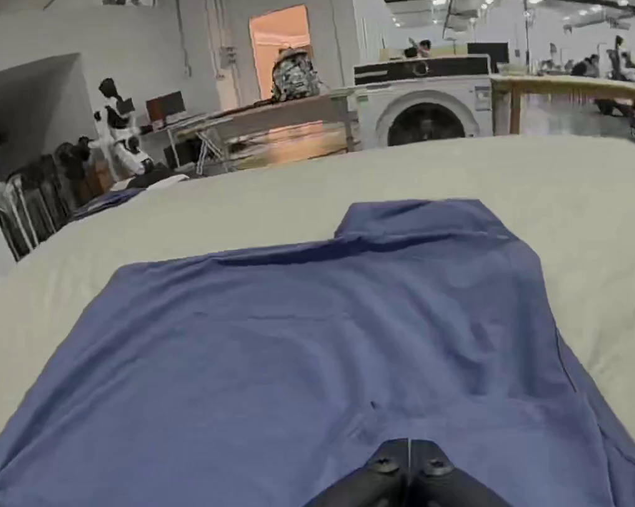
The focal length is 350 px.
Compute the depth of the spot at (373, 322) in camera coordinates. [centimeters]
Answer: around 32.6 cm
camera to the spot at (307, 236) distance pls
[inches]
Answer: around 22.2 in
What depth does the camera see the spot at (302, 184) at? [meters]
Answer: around 0.849 m
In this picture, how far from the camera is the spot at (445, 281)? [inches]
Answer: around 13.7 in
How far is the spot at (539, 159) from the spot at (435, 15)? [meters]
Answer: around 8.155 m
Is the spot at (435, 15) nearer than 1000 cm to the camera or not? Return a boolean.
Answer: true
